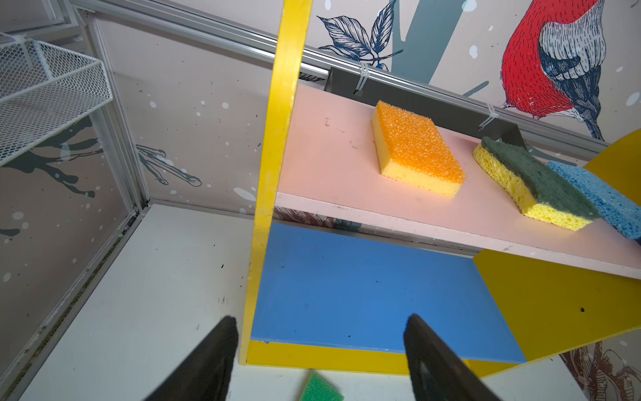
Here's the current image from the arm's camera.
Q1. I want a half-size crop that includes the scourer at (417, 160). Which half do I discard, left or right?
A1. left

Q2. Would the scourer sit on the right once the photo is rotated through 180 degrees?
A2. no

